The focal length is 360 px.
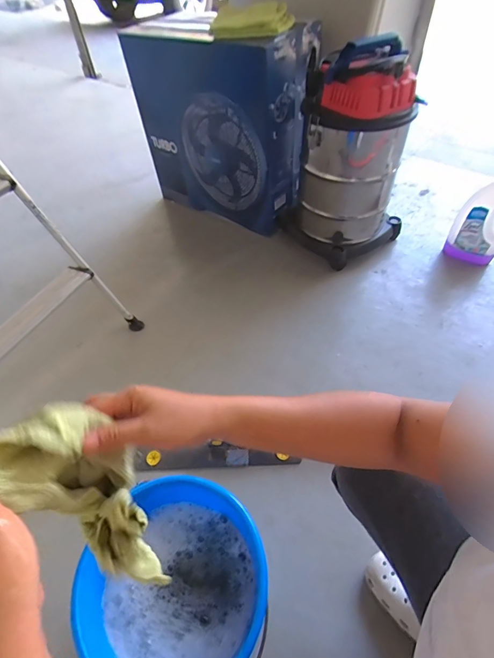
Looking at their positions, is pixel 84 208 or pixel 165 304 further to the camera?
pixel 84 208

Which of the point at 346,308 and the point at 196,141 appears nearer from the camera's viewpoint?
the point at 346,308

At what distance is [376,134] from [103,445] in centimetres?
96.0

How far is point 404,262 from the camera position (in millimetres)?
1241

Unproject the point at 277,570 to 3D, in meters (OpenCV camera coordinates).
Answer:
(0.060, 0.472, 0.697)

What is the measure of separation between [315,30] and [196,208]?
2.356 feet

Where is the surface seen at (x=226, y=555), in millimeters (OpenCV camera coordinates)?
(-33, 366, 575)

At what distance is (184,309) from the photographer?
45.37 inches

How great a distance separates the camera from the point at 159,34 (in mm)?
1086

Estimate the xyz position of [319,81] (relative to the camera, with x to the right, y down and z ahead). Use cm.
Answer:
(18.9, -64.9, 93.3)

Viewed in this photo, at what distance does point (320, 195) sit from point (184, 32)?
0.617 meters

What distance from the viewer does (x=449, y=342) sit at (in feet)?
3.303

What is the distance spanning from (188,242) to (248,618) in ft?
3.847

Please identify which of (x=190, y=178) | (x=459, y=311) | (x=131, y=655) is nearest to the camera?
(x=131, y=655)

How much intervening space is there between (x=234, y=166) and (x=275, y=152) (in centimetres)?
15.2

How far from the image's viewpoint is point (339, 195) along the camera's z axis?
1.056 metres

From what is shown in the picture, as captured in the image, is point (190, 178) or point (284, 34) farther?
point (190, 178)

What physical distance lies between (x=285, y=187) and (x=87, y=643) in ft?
4.167

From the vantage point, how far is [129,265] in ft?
4.280

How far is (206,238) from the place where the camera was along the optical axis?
1.372 meters

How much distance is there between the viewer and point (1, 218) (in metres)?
1.291

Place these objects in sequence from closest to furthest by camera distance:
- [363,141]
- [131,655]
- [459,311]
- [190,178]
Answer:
[131,655] < [363,141] < [459,311] < [190,178]

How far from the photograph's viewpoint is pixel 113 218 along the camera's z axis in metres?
1.537
